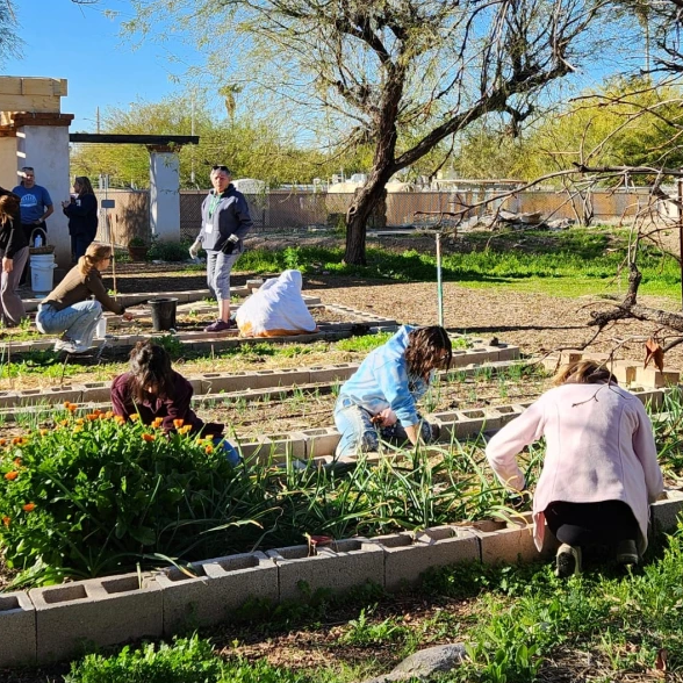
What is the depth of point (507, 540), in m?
4.86
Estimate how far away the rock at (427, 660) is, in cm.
347.9
